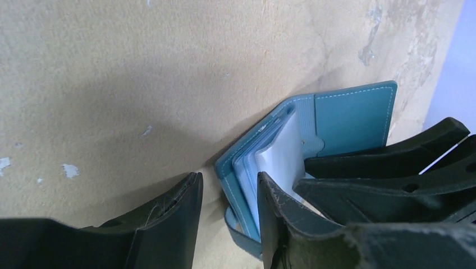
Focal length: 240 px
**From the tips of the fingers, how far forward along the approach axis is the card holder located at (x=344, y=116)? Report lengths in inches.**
Roughly 2.3 in.

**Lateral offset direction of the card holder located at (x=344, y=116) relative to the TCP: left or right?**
Right.

